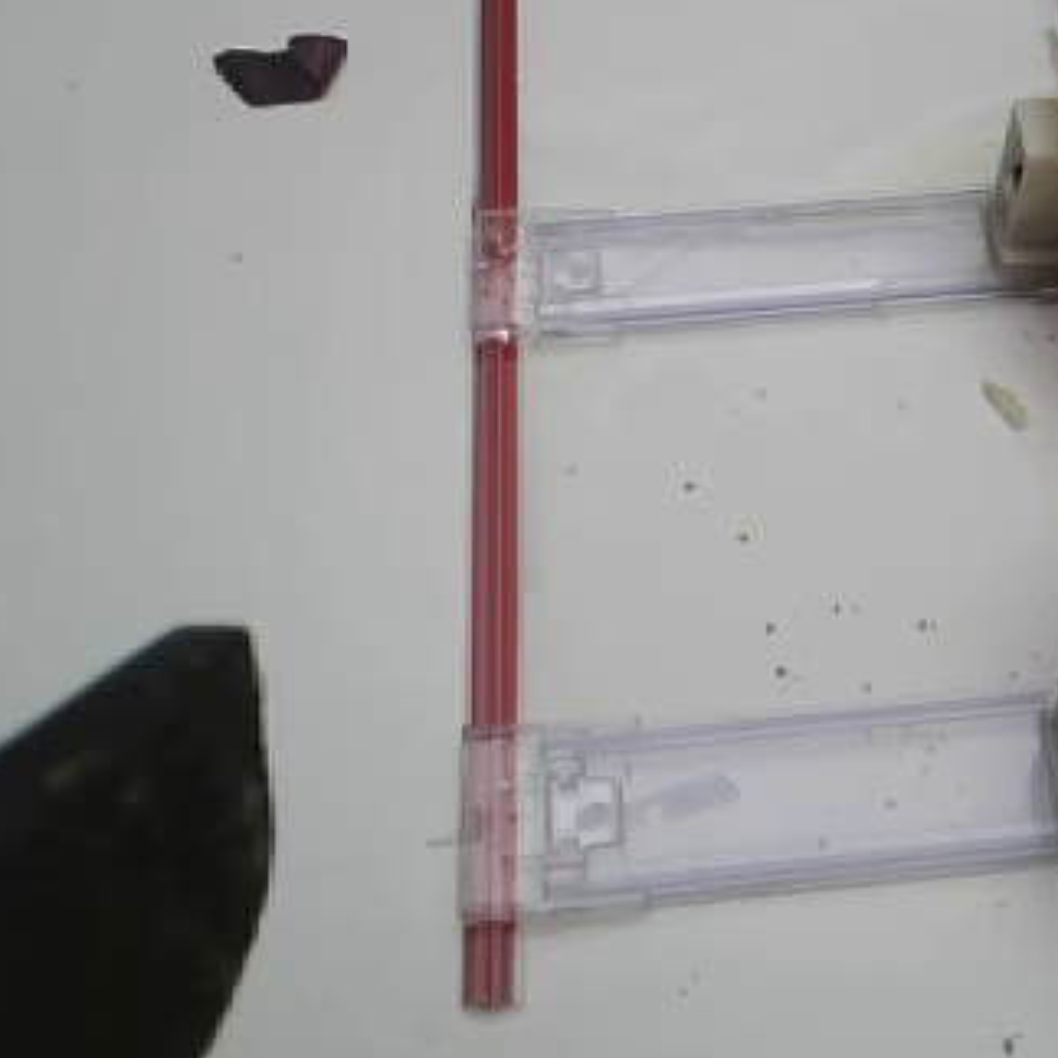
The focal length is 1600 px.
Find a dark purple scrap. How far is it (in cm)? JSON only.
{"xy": [296, 73], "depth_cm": 44.8}
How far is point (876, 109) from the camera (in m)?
0.440
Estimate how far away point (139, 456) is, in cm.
37.9
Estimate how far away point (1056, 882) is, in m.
0.323
